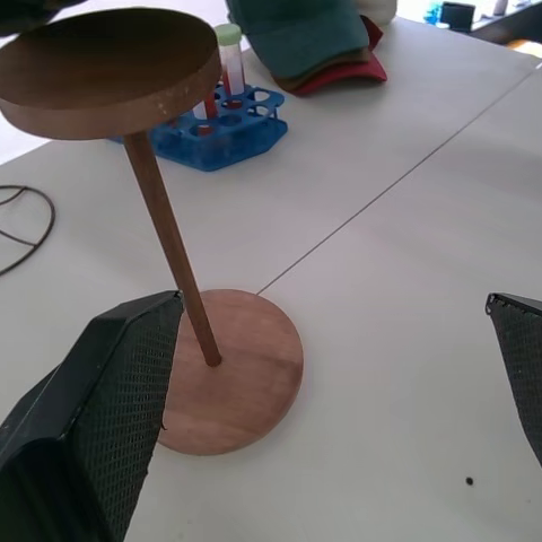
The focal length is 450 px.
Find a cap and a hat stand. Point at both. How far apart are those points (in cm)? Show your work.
Cap: at (294, 34), depth ≈ 61.7 cm
Hat stand: at (88, 101), depth ≈ 14.6 cm
Difference in the image plane ≈ 28.8 cm
Depth difference = 61.7 − 14.6 = 47.1 cm
Distance = √(difference in the image plane² + depth difference²) = √(28.8² + 47.1²) = 55.2 cm
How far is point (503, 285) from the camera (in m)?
0.393
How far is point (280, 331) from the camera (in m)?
0.365
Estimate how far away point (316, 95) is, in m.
0.638
